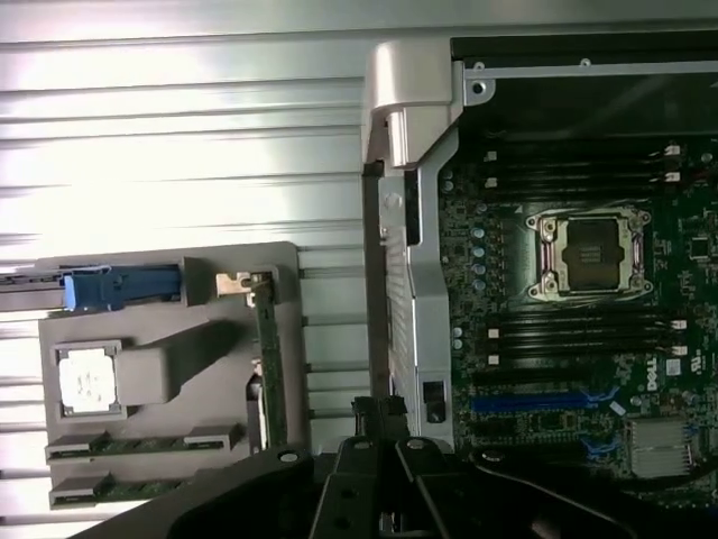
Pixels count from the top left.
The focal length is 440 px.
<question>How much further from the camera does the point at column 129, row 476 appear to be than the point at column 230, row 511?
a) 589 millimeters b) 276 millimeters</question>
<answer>b</answer>
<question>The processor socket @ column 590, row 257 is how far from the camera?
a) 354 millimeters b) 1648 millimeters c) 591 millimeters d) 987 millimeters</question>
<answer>a</answer>
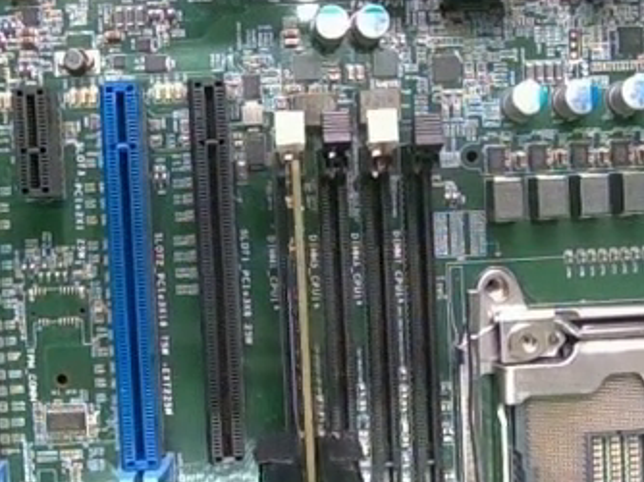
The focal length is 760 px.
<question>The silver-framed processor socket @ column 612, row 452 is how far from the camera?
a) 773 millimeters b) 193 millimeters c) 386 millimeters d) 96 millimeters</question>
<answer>b</answer>
